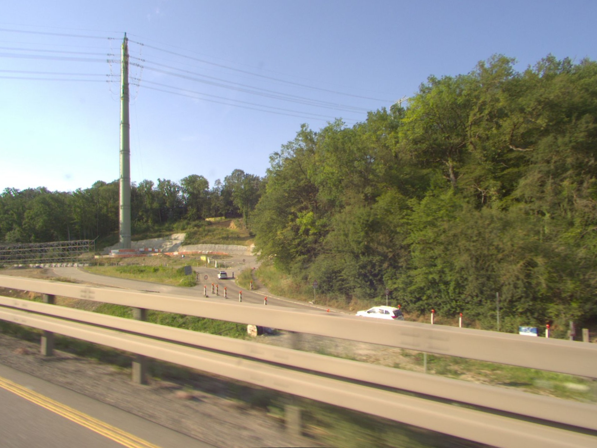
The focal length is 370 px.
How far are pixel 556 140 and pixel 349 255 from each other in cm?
2339

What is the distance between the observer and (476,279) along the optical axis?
30.9m

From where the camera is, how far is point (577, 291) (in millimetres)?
28186

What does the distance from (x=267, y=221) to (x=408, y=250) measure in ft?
95.2

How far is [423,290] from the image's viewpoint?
34894 mm

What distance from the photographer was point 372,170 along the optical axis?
2038 inches

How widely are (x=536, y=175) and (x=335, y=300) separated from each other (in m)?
24.8

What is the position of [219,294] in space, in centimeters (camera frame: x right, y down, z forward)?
(-1131, 975, 5217)

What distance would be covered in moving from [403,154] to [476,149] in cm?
1268

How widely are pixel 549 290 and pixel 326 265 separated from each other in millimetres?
22988

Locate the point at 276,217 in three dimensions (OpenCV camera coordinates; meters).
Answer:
(-3.69, -1.00, 61.61)

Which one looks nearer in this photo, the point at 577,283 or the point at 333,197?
the point at 577,283

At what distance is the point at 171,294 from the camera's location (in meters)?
52.9

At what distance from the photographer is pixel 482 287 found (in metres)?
31.9

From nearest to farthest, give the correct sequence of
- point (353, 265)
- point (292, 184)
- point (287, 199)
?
1. point (353, 265)
2. point (292, 184)
3. point (287, 199)

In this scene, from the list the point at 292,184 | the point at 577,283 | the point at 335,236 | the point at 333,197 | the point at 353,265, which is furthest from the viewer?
the point at 292,184

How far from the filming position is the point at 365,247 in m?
38.1

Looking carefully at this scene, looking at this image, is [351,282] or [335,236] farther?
[335,236]

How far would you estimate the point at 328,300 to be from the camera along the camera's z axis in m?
44.8

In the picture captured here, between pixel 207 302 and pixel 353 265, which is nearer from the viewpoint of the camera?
pixel 353 265

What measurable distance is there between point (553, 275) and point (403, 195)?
2177 cm

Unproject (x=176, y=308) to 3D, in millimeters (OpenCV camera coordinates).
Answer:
(-14458, 9605, 43001)

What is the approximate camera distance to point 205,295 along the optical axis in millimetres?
50615
